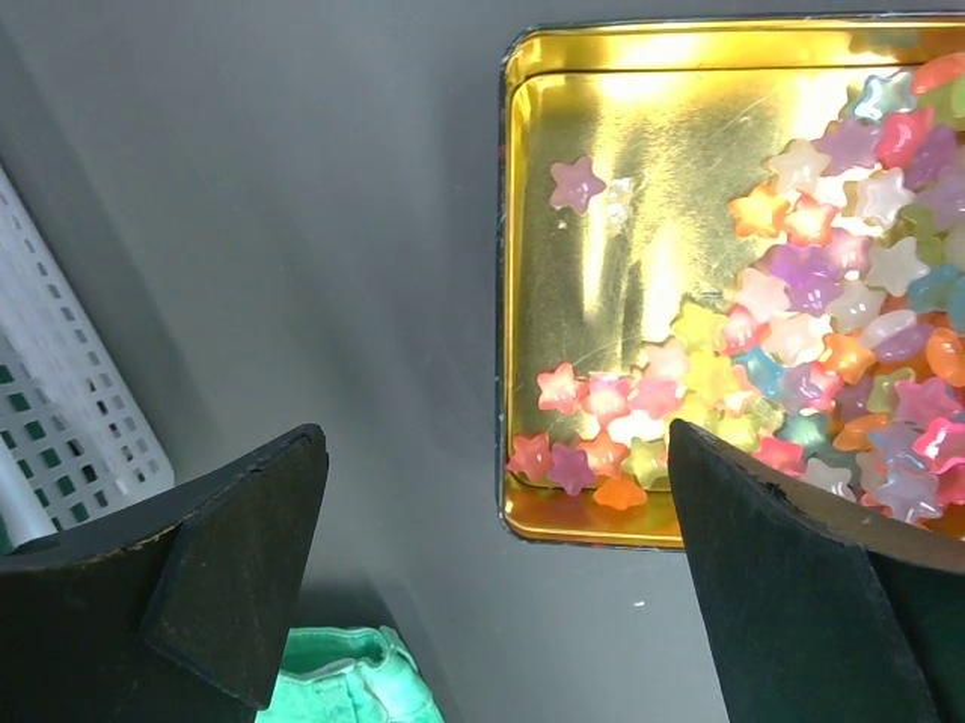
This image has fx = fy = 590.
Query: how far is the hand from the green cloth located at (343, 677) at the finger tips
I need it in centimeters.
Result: 15.2
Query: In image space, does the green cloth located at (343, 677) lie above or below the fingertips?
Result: below
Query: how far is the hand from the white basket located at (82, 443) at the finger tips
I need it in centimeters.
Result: 16.6
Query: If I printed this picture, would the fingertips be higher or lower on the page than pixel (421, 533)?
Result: higher
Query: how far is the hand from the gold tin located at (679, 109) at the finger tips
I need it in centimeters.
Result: 15.2
